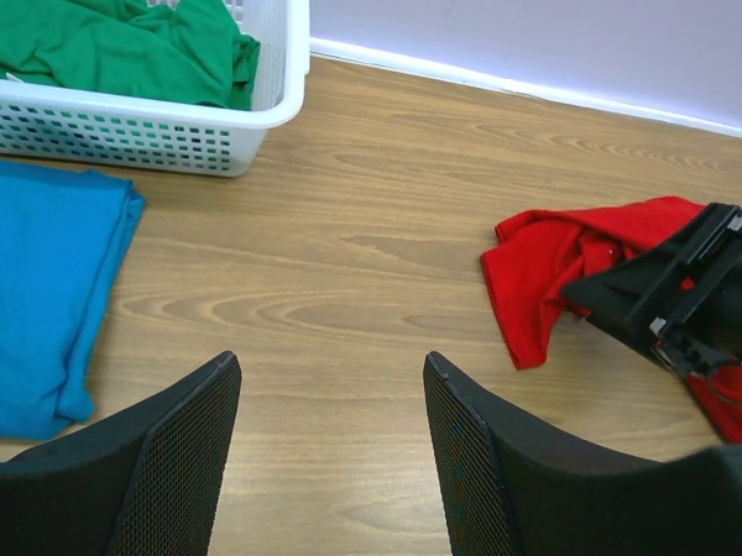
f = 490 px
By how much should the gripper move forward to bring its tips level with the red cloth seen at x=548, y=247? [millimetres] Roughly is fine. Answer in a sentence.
Along the gripper's pointing direction, the red cloth lies ahead of the fingertips by 237 mm.
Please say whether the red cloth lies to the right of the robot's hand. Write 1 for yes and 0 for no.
1
